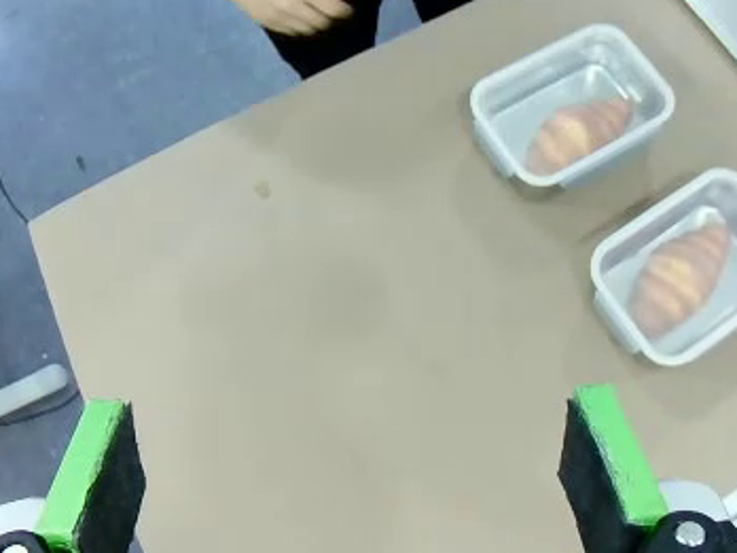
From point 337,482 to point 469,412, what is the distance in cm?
13.6

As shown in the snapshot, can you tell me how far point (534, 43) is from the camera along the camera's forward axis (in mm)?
822

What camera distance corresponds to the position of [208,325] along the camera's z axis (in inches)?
29.24

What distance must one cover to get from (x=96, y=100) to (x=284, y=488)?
1525mm

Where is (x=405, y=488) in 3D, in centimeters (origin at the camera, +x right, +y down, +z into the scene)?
(3.4, 19.3, 68.3)

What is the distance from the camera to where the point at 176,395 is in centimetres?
72.9

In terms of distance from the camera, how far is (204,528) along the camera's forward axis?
0.685 meters

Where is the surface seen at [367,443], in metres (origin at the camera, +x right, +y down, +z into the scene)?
(-0.001, 0.155, 0.698)

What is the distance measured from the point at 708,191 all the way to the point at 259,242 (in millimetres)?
451

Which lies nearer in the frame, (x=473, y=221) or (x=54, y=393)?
(x=473, y=221)

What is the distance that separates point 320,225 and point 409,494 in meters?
0.277

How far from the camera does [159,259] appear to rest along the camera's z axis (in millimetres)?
773

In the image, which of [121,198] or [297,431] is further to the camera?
[121,198]

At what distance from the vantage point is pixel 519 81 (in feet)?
2.506

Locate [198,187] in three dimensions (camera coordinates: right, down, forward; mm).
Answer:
(-181, -93, 796)

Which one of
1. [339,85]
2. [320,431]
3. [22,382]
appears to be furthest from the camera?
[22,382]

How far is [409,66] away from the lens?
2.706 ft

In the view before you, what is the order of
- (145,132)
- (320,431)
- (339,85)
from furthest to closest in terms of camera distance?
1. (145,132)
2. (339,85)
3. (320,431)

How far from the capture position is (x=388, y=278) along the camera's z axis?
0.747 meters

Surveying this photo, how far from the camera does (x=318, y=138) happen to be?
804 millimetres

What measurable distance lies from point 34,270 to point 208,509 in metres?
1.297

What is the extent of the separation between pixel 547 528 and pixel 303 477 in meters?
0.226

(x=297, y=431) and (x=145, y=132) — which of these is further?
(x=145, y=132)
